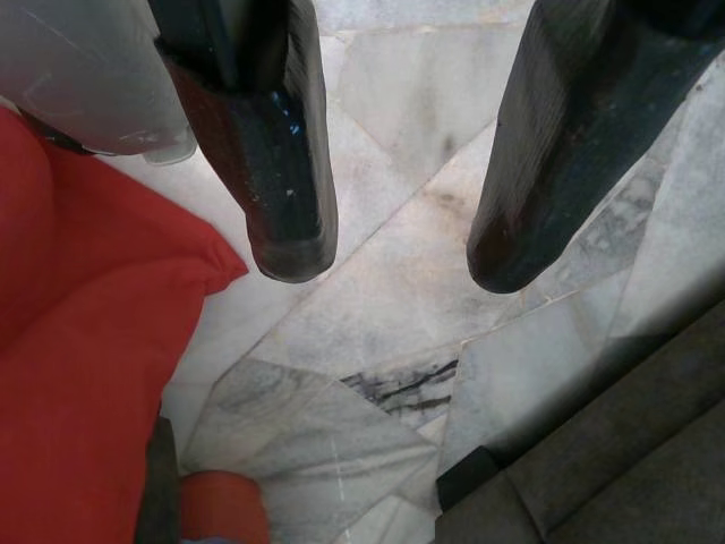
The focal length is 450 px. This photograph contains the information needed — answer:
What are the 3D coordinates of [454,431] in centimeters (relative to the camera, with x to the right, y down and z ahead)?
(17.0, 29.0, 84.5)

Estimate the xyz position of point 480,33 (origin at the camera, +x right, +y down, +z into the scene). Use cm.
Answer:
(14.0, -29.6, 53.6)

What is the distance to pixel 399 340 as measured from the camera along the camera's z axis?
726 mm

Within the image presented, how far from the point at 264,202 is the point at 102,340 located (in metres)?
0.36

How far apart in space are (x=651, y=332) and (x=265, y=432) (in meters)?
0.73

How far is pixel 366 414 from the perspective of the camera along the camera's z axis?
30.98 inches

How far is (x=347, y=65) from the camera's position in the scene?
526 millimetres

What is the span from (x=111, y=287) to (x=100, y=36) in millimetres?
302

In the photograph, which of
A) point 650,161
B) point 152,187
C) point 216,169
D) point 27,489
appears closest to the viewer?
point 216,169

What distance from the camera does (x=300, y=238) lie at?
0.08 m

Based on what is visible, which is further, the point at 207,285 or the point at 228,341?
the point at 228,341

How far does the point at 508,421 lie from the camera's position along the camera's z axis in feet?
2.82

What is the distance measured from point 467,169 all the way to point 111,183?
0.45m

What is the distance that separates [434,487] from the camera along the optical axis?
2.984 ft

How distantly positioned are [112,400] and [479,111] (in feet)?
1.71

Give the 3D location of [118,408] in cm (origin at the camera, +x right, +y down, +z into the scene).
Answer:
(-19.1, 10.1, 34.4)

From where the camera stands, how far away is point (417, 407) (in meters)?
0.80

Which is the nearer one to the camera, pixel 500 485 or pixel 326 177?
pixel 326 177

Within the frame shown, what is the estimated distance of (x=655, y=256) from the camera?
2.471 ft

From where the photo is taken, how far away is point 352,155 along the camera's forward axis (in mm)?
577

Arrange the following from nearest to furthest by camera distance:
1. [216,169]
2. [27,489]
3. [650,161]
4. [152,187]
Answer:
[216,169], [27,489], [152,187], [650,161]

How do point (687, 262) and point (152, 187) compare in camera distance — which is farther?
point (687, 262)

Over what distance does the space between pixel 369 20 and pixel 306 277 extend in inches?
20.11
